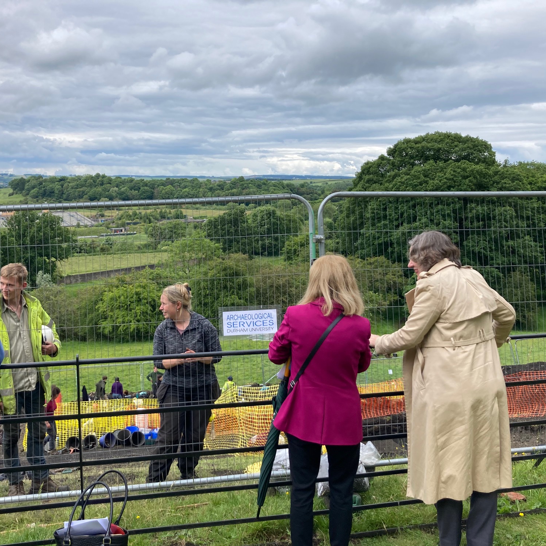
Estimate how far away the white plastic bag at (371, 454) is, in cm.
456.2
